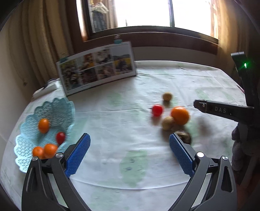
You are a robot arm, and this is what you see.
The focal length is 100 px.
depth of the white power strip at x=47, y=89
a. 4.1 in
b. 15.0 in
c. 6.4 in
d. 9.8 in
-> b
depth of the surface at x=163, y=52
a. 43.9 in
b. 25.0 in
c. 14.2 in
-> b
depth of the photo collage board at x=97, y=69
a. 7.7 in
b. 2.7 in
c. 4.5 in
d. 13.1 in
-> d
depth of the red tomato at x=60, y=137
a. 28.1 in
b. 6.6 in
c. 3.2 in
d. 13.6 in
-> b
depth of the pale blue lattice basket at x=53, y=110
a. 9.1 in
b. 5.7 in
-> a
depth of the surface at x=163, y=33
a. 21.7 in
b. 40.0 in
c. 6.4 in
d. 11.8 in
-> a
